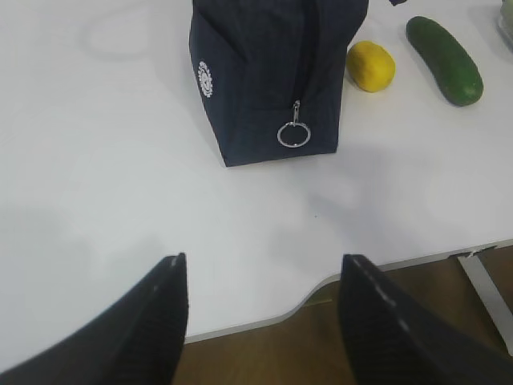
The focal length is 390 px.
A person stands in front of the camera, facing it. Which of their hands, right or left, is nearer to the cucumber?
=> Left
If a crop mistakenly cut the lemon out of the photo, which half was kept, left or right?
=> Left
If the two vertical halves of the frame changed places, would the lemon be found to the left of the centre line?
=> Yes
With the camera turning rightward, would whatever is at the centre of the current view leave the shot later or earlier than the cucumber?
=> Earlier
